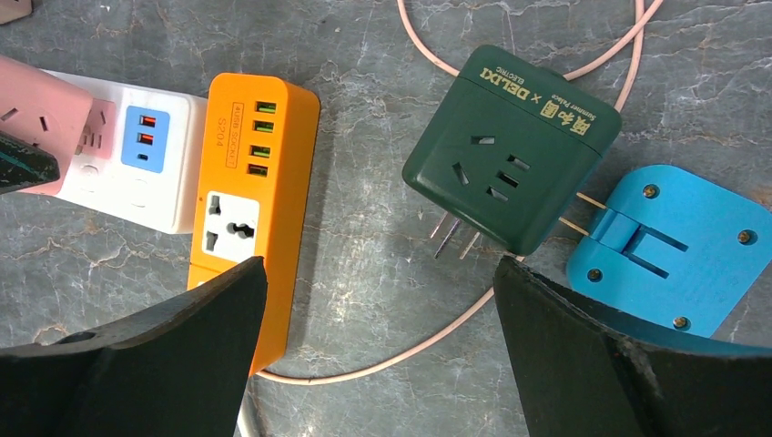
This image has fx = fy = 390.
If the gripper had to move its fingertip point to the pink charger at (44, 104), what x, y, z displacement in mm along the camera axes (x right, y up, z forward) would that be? (-163, 73, 40)
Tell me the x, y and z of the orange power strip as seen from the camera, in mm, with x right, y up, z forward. (-60, 54, 194)
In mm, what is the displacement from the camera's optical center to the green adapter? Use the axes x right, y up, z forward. (46, 29, 131)
